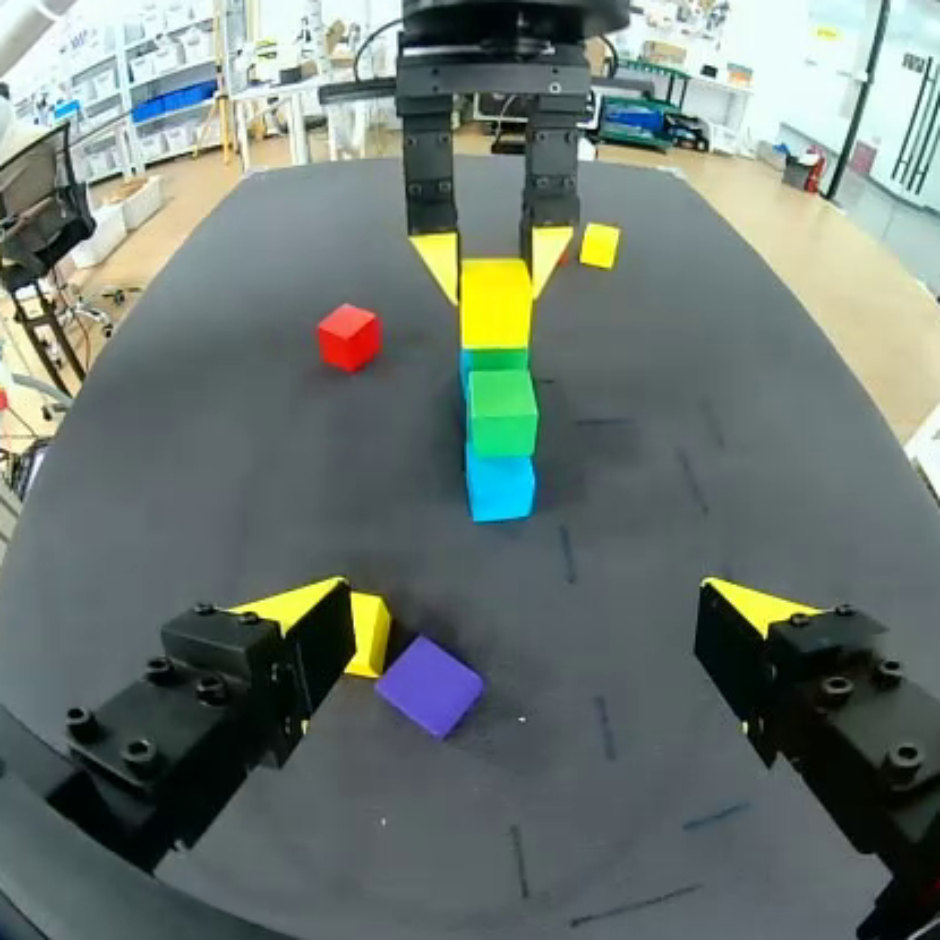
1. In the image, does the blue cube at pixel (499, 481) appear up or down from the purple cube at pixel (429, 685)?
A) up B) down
A
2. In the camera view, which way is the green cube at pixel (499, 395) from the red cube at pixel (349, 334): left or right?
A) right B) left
A
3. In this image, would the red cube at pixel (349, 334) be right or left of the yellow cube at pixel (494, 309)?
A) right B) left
B
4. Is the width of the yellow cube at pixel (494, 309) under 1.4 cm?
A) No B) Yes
A
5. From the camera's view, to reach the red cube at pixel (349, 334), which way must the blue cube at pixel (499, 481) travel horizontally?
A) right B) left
B
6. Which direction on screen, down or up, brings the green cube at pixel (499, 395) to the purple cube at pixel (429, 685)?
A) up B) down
B
